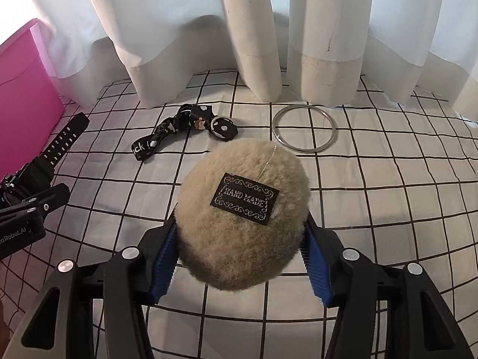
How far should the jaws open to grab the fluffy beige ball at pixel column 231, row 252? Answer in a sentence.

Measured across, the fluffy beige ball at pixel column 231, row 252 comes to 6 cm.

